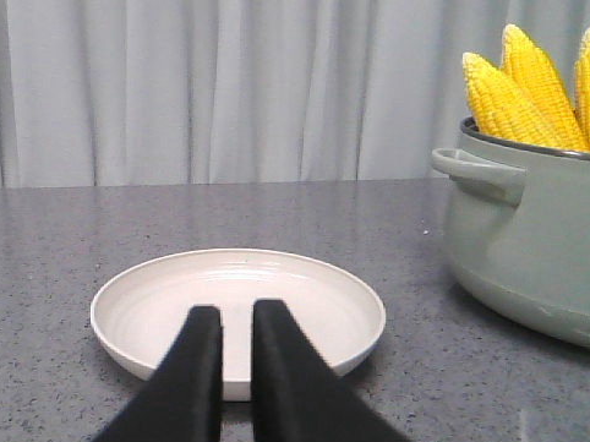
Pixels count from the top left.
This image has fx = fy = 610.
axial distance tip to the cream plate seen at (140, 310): 28cm
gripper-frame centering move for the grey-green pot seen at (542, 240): Right by 20cm / down by 10cm
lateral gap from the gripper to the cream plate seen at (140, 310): Left by 6cm
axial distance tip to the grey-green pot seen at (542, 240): 25cm
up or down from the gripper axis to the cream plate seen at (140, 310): Down
